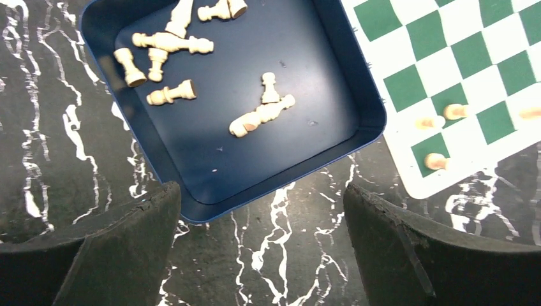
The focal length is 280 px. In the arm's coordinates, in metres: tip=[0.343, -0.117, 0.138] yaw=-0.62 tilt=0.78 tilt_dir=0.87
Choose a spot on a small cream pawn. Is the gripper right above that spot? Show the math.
Small cream pawn: at (134, 78)
Where the gripper would land: (252, 161)
Error right in the image ~ -0.103 m
Error up in the image ~ 0.075 m
Image right, in the arm's axes = (cos(yaw), sin(yaw)) = (cos(-0.62), sin(-0.62)) = (0.814, -0.581)
Image up, in the arm's axes = (-sin(yaw), cos(yaw)) = (0.581, 0.814)
Move = error right * image right + error up * image up = -0.103 * (0.814, -0.581) + 0.075 * (0.581, 0.814) = (-0.040, 0.121) m
Target = tip + move = (0.343, -0.117) + (-0.040, 0.121) = (0.303, 0.004) m
Length of the move = sqrt((-0.040)**2 + 0.121**2) = 0.127 m
Lined up (within 0.02 m)? 0.127 >= 0.02, so no
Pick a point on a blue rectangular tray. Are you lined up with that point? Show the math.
Blue rectangular tray: at (289, 38)
Where the gripper would land: (252, 161)
Error right in the image ~ 0.034 m
Error up in the image ~ 0.115 m
Image right, in the arm's axes = (cos(yaw), sin(yaw)) = (cos(-0.62), sin(-0.62)) = (0.814, -0.581)
Image up, in the arm's axes = (-sin(yaw), cos(yaw)) = (0.581, 0.814)
Move = error right * image right + error up * image up = 0.034 * (0.814, -0.581) + 0.115 * (0.581, 0.814) = (0.094, 0.074) m
Target = tip + move = (0.343, -0.117) + (0.094, 0.074) = (0.437, -0.043) m
Length of the move = sqrt(0.094**2 + 0.074**2) = 0.120 m
Lined up (within 0.02 m)? 0.120 >= 0.02, so no
